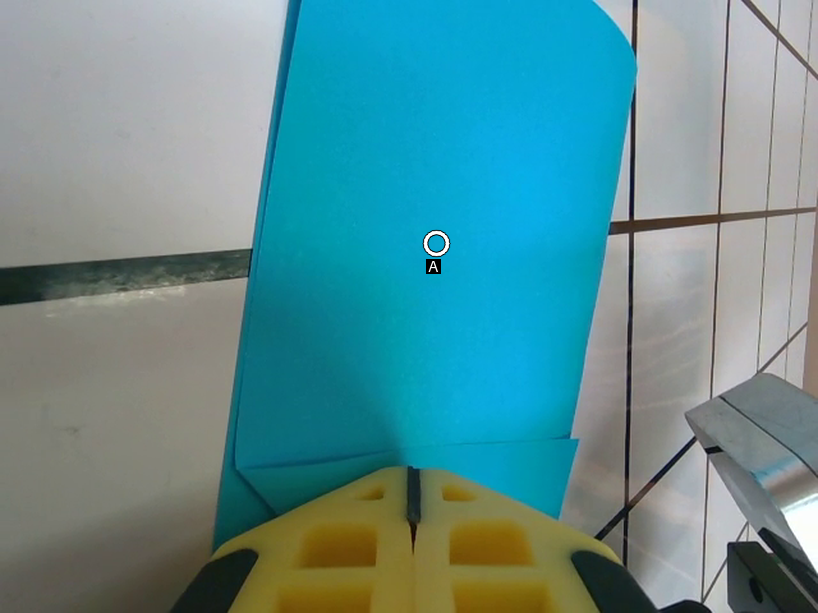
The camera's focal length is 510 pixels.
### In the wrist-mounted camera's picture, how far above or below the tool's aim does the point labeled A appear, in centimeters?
Up by 4.0 cm.

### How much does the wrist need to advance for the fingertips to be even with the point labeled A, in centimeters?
~2.5 cm.

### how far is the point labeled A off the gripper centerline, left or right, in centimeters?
Right by 0.4 cm.

